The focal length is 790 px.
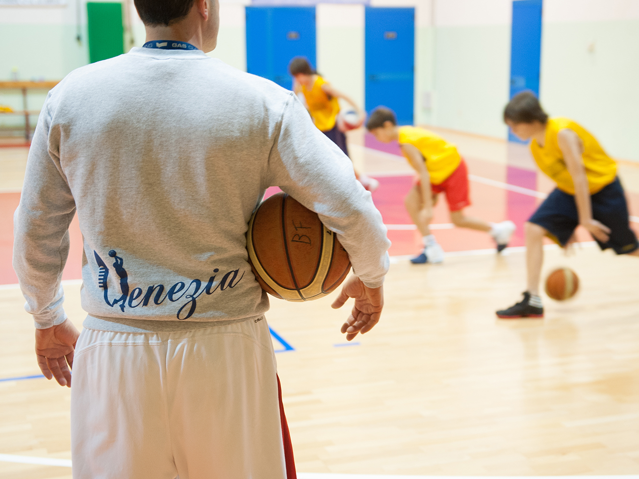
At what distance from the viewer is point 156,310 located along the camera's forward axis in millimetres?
1478

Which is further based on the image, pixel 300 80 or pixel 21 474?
pixel 300 80

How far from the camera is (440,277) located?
578cm

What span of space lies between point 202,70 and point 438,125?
52.7 feet

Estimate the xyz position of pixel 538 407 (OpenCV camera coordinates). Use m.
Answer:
(0.99, 0.76, 3.55)

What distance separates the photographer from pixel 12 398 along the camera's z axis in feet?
12.1

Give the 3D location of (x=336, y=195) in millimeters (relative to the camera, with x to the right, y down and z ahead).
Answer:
(31, -80, 1435)

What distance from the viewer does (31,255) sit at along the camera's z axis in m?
1.56

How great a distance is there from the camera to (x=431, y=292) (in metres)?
5.41

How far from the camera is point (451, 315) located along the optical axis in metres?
4.91

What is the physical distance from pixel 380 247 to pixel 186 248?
1.20ft

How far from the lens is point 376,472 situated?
2.95m

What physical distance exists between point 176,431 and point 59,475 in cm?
168

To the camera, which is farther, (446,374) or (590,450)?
(446,374)

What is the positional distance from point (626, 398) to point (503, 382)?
57cm

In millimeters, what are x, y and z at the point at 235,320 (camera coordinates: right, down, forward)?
(-162, 158, 1542)

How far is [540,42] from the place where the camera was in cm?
1334

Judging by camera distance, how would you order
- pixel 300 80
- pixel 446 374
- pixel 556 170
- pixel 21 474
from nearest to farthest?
pixel 21 474 → pixel 446 374 → pixel 556 170 → pixel 300 80

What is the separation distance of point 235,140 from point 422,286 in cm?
429

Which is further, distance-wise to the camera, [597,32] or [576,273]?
[597,32]

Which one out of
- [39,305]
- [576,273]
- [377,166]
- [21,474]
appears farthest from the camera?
[377,166]

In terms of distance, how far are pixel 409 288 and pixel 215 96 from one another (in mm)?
4245

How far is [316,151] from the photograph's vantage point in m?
1.42
